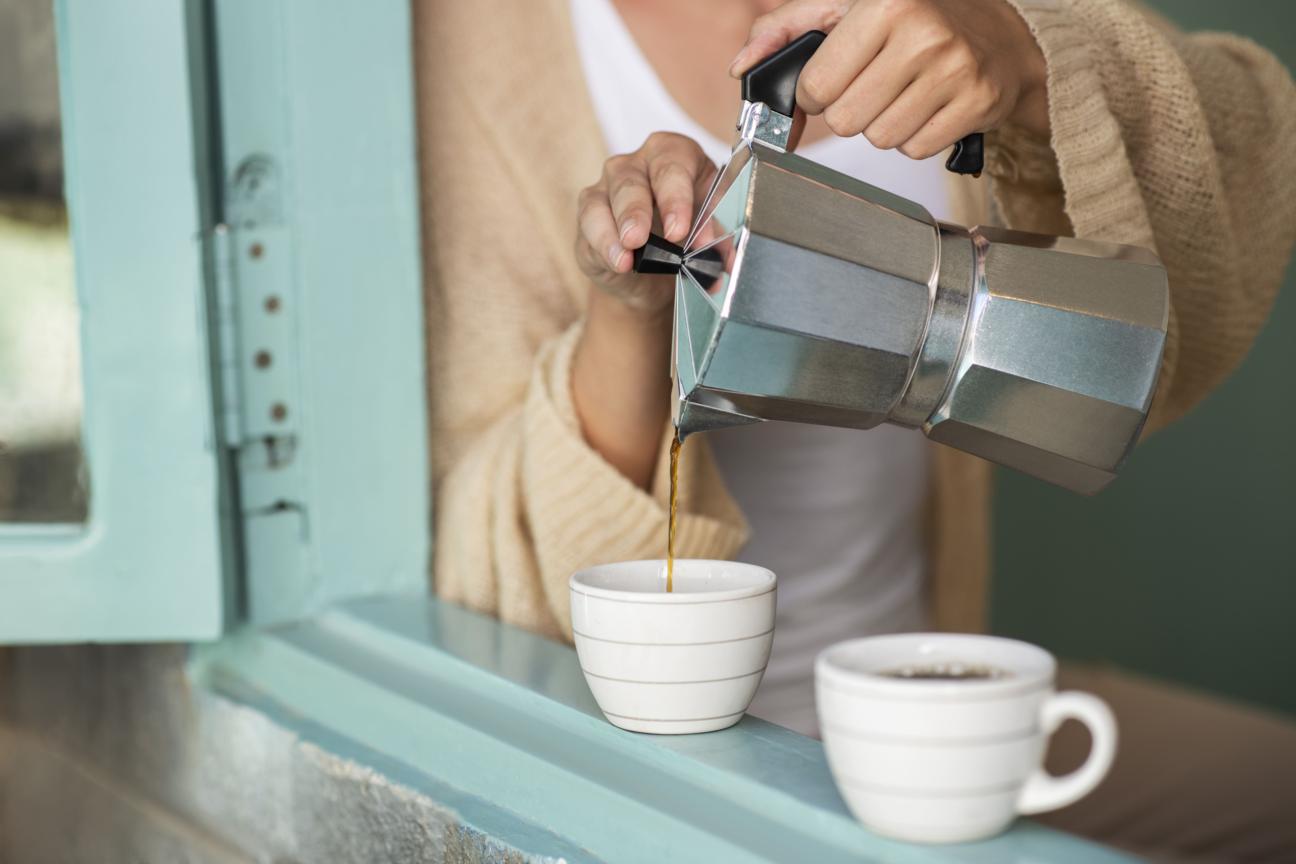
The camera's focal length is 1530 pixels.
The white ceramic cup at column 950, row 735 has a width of 7.8 centimeters.
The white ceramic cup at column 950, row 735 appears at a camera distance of 55.8 centimeters.
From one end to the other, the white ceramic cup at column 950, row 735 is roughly 11.0 centimeters.
